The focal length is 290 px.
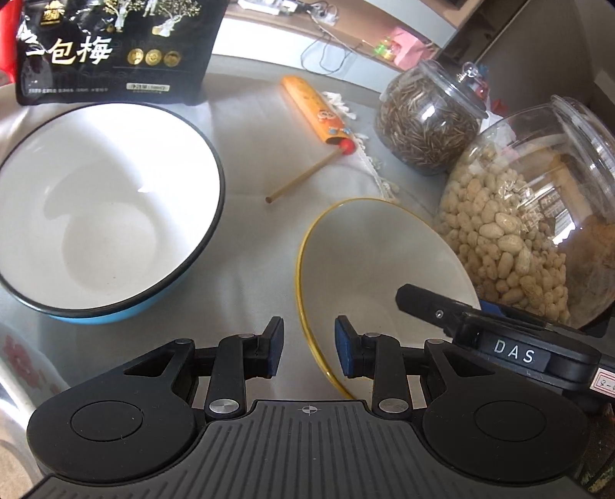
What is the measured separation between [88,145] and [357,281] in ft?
0.68

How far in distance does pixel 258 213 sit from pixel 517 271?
23.8 centimetres

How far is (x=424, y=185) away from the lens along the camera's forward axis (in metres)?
0.39

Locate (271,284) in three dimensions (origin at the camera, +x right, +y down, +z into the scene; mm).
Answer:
(-27, 23, 205)

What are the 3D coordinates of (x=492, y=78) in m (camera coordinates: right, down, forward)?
(1.864, -1.761, 2.058)

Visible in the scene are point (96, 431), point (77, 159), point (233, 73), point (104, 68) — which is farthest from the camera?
point (233, 73)

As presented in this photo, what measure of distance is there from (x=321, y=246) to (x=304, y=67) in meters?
1.63

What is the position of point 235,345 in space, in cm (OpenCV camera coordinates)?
(-2.4, 3.1, 9.1)

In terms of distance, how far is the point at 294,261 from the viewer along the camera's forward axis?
8.84 inches

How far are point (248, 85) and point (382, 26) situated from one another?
1787 mm

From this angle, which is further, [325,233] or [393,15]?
[393,15]

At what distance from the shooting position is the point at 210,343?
0.542 feet

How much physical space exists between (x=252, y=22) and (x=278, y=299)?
57.99 inches

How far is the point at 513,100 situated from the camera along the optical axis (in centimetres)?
238.4

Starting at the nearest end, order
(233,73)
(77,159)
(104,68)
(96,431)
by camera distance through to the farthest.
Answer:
(96,431) < (77,159) < (104,68) < (233,73)

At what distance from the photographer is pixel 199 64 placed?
0.747 feet

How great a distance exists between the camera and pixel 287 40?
1213mm

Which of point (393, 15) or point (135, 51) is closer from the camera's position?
point (135, 51)

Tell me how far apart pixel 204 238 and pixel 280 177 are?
161mm

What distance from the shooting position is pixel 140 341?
0.15 m

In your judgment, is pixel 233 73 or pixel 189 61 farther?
pixel 233 73

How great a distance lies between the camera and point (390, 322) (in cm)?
20.3

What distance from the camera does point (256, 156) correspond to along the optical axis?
269 millimetres
